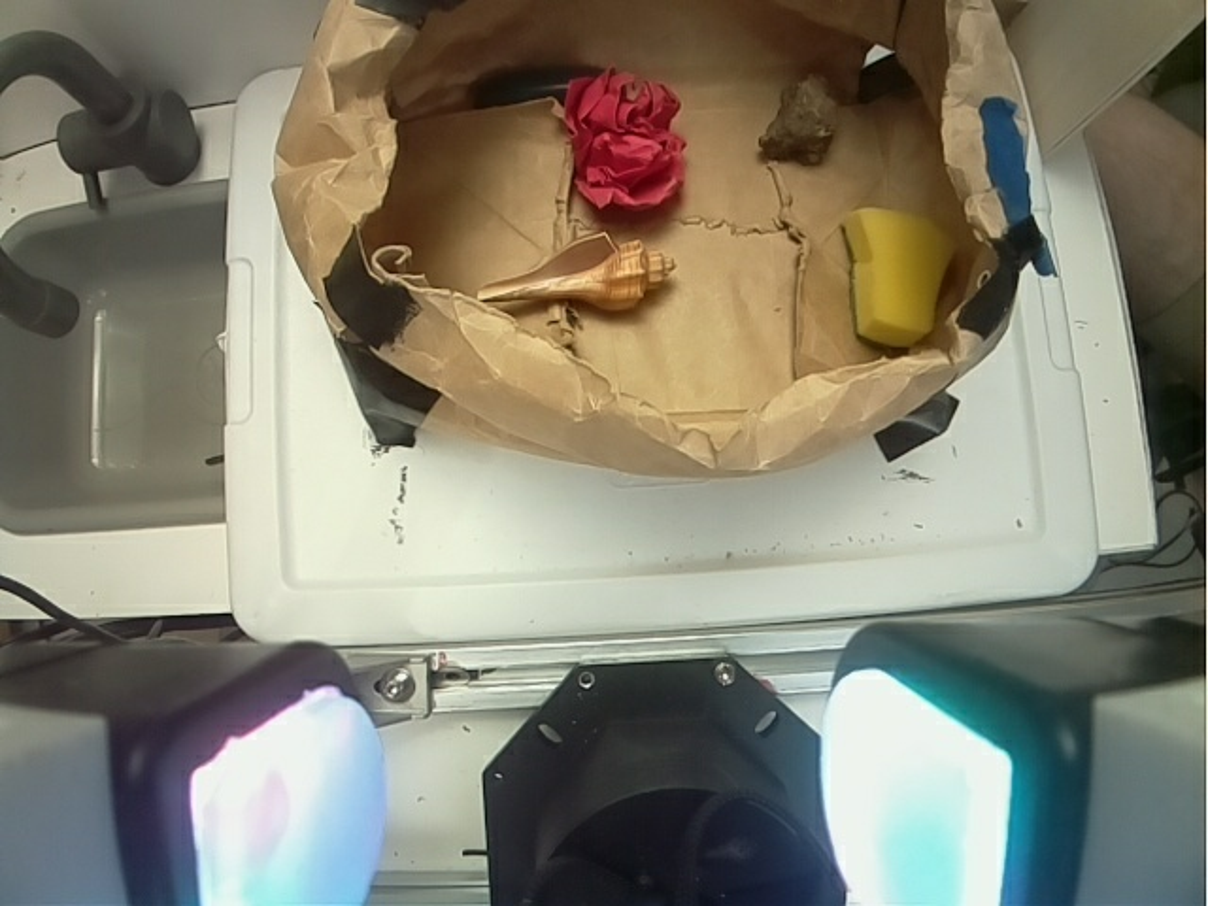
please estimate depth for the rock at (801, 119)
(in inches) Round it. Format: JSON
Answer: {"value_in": 11}
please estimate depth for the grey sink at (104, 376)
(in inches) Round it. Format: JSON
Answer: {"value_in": 14}
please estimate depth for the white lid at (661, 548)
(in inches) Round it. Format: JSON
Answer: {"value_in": 11}
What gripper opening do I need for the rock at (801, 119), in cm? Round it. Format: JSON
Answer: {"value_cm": 3}
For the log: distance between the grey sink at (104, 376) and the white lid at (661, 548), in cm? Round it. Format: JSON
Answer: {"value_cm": 33}
